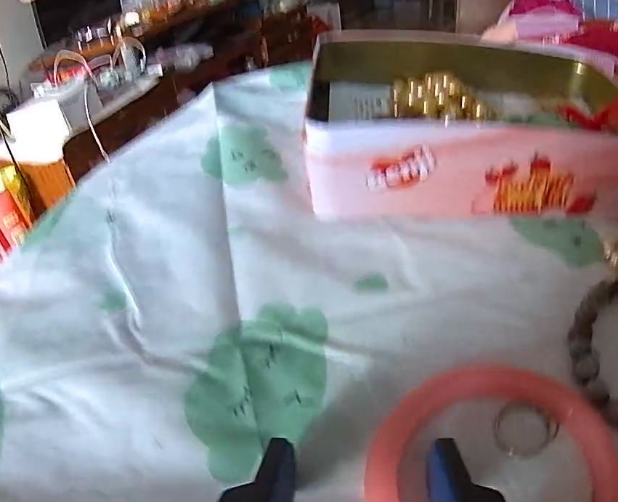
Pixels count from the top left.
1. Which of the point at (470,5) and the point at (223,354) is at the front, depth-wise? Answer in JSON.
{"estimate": "point at (223,354)"}
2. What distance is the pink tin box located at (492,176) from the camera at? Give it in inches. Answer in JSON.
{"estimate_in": 7.2}
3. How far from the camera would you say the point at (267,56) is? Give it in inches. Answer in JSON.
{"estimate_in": 66.5}
